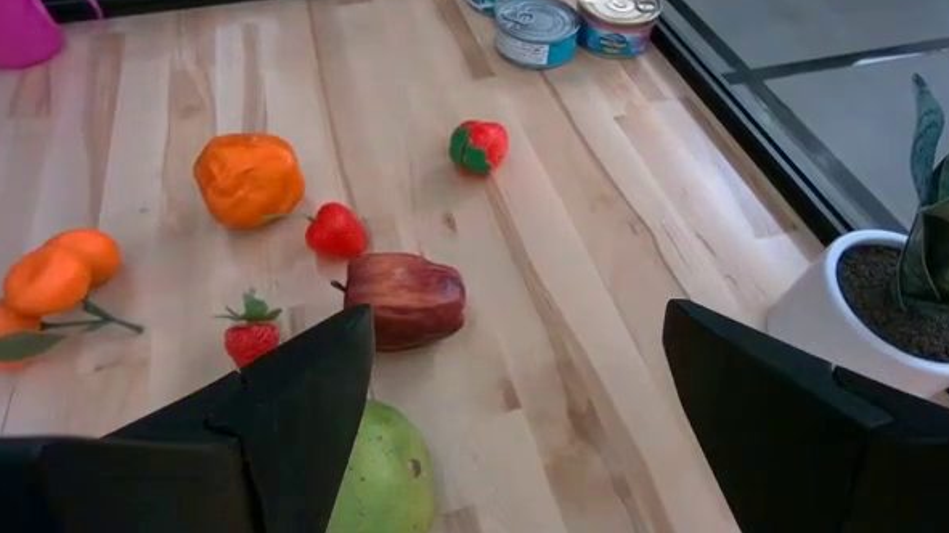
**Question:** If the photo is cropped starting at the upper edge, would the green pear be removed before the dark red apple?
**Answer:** no

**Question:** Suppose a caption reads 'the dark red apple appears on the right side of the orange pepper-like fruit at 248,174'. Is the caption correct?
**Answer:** yes

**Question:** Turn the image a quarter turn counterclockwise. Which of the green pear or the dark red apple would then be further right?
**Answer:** the green pear

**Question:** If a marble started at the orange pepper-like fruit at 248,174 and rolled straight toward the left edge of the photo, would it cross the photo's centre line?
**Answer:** no

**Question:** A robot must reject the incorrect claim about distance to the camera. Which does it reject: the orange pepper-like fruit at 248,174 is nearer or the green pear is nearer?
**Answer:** the orange pepper-like fruit is nearer

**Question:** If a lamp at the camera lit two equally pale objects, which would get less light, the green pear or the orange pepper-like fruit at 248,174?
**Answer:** the orange pepper-like fruit

